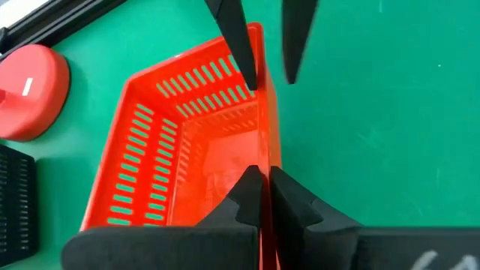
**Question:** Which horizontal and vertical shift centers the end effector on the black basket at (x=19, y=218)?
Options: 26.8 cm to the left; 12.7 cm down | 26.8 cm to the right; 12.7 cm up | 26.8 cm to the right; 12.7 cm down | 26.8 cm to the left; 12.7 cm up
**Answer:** 26.8 cm to the left; 12.7 cm down

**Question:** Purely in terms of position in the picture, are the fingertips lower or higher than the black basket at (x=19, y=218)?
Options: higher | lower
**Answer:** higher

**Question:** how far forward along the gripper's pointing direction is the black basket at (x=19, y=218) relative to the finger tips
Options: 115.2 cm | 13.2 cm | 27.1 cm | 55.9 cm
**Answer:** 13.2 cm

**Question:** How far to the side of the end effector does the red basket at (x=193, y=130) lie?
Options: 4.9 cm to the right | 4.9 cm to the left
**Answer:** 4.9 cm to the left

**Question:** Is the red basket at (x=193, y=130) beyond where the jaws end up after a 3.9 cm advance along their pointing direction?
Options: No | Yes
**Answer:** Yes

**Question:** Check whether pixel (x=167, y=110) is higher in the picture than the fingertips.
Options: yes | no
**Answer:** yes

